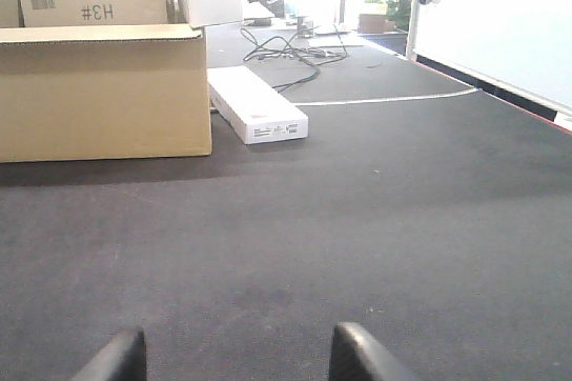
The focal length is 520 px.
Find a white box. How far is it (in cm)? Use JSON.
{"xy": [260, 115], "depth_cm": 110.1}
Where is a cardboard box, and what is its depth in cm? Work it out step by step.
Location: (68, 92)
Edges: (61, 27), (65, 159)
Size in the image = sqrt((65 - 61)**2 + (159 - 27)**2) = 132 px
True size ~ 24.2 cm
Depth = focal length * true size / size in the image = 520 * 24.2 / 132 = 95.3 cm
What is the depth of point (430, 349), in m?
0.518
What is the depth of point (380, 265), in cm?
65.7
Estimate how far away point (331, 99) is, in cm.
138.1
